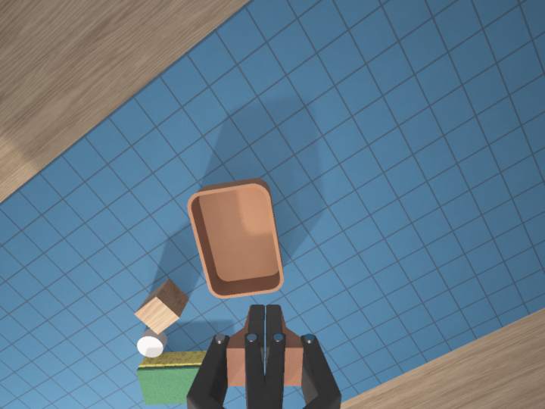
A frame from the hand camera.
| lateral correction for the tray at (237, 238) | 36 millimetres to the left |
| lateral correction for the cap | 157 millimetres to the left |
| lateral correction for the cube at (163, 307) | 125 millimetres to the left |
